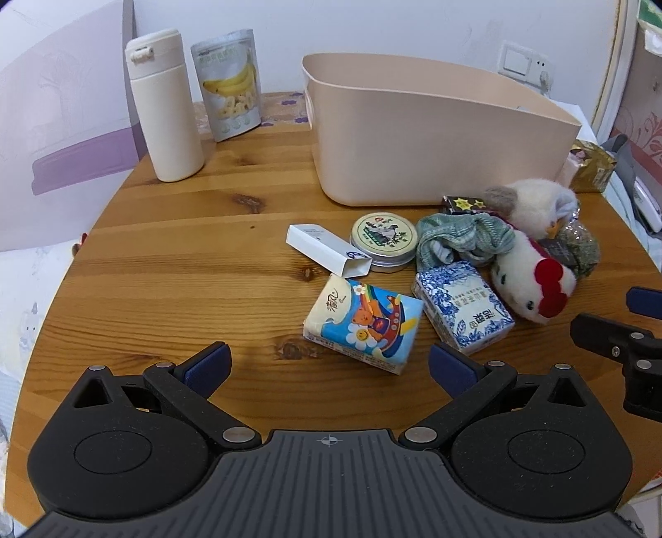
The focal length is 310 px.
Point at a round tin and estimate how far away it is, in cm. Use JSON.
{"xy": [384, 236], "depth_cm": 23.0}
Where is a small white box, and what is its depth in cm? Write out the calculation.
Pixel: (311, 240)
Edge pixels: (290, 225), (366, 274)
Size in the image = sqrt((366 - 290)^2 + (274 - 225)^2) = 90 px
Actual size: about 6.7 cm
Distance = focal length * actual size / size in the image = 310 * 6.7 / 90 = 23.1 cm
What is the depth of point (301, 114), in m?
0.457
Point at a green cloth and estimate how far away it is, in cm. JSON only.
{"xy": [481, 236], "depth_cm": 18.2}
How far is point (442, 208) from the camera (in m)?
0.270
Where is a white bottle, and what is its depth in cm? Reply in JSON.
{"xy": [155, 56], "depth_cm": 20.9}
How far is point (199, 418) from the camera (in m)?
0.066
